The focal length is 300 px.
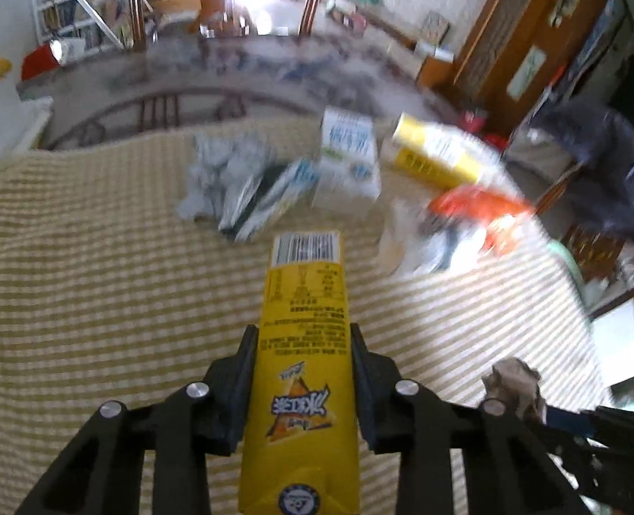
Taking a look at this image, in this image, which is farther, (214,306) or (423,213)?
(423,213)

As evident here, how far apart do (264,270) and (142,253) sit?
0.096 m

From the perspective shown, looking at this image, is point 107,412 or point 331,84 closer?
point 107,412

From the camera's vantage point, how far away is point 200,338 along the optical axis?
17.9cm

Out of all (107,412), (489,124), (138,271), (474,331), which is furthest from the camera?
(489,124)

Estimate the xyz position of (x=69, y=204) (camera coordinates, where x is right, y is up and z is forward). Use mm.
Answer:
(-222, 48, 195)

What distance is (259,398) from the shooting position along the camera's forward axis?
0.090m

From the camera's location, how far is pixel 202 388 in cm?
7.8

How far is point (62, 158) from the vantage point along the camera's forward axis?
0.210 m

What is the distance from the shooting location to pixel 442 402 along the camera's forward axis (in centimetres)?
7.5

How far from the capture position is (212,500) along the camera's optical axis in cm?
12.8

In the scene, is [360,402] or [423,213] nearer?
[360,402]

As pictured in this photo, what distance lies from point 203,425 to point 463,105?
8.395ft

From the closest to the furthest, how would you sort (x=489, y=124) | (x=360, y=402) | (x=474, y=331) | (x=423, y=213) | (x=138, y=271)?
(x=360, y=402) < (x=138, y=271) < (x=474, y=331) < (x=423, y=213) < (x=489, y=124)

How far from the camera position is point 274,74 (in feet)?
1.212

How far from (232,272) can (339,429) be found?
0.149m

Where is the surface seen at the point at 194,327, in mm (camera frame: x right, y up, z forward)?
(-81, -47, 182)

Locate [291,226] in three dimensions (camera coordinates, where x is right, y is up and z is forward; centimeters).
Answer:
(-2.0, 2.6, 24.0)

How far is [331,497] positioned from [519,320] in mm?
280

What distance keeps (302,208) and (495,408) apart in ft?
0.698

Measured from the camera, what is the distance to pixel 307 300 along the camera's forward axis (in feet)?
0.386

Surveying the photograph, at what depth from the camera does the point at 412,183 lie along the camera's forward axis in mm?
305

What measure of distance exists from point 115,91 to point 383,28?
2.943 meters
